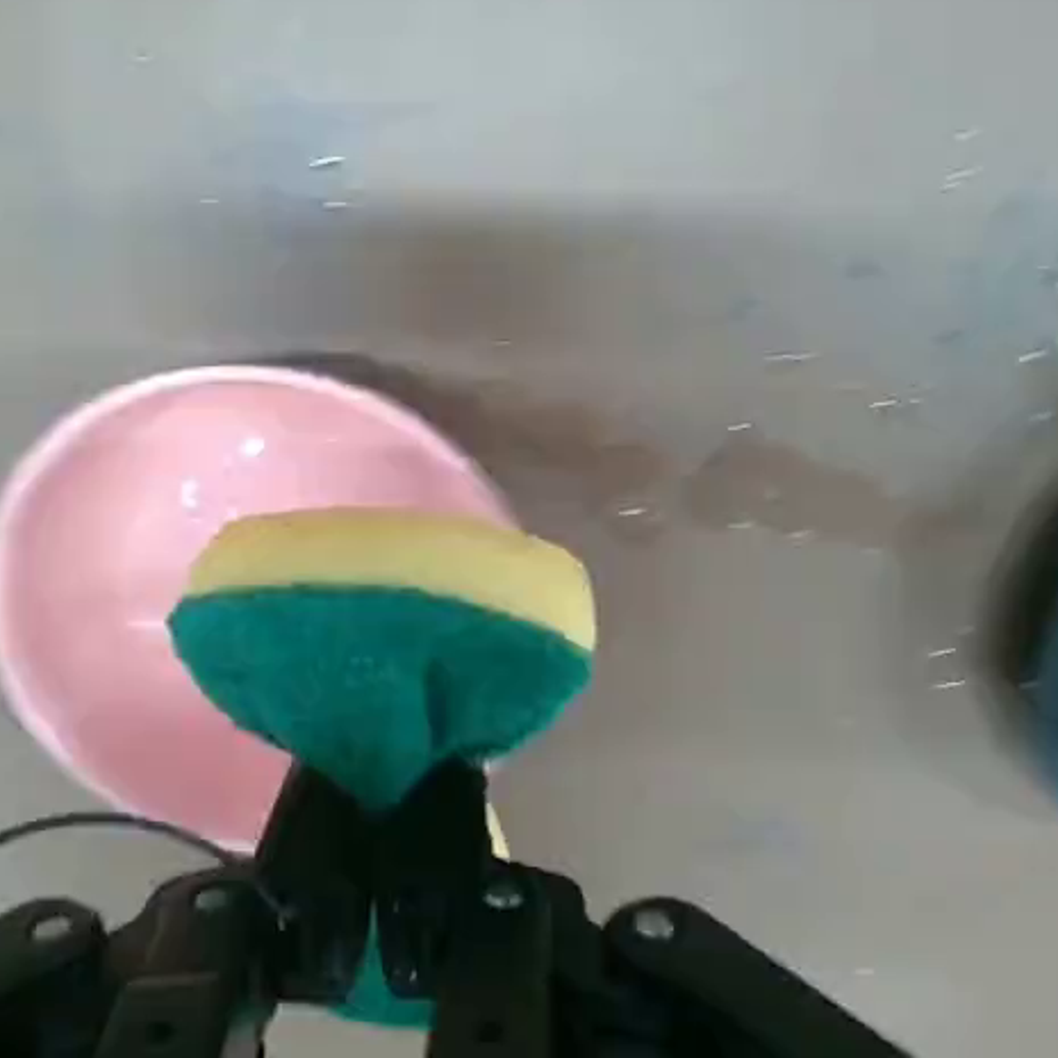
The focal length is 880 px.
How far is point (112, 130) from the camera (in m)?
0.223
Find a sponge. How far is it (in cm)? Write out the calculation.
Position in the image: (385, 642)
Opposite edges: (302, 760), (457, 519)
Size in pixels = sqrt((457 - 302)^2 + (760 - 519)^2) = 287 px
Actual size: about 4.6 cm
Distance from the camera = focal length * actual size / size in pixels = 880 * 4.6 / 287 = 14.1 cm
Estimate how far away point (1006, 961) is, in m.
0.322
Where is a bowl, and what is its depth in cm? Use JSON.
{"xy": [142, 581], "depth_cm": 24.8}
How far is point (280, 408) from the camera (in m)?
0.228
